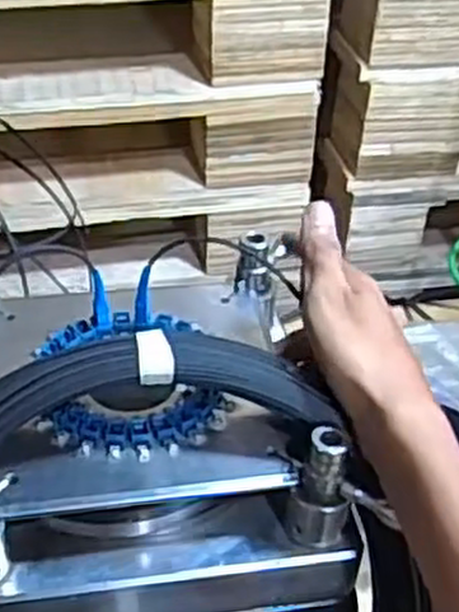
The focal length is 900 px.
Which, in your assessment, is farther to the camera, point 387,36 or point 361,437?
point 387,36

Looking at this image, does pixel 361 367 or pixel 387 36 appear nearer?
pixel 361 367

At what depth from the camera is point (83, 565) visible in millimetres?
445

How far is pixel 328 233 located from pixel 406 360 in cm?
9.1

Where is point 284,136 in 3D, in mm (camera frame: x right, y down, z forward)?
(60, -182, 1010)

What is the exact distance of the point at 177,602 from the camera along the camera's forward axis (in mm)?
453

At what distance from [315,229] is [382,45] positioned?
0.514 meters

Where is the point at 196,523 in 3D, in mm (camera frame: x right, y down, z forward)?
(-17, 112, 456)

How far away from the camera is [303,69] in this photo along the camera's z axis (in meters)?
0.946

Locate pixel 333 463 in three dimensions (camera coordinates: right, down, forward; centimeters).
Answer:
(5.1, 7.7, 43.5)

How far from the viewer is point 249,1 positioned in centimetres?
90.9

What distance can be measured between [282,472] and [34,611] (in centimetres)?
14.0

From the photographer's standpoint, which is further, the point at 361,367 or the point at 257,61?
the point at 257,61

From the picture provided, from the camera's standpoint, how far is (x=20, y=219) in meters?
0.957

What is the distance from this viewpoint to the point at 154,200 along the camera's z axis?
102.7 centimetres

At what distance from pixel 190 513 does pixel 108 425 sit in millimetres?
62

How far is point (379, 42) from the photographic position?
941 mm

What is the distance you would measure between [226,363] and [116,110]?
54.3 centimetres

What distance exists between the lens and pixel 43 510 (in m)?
0.428

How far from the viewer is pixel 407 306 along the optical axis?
40.20 inches

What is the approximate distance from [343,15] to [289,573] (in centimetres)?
72.6
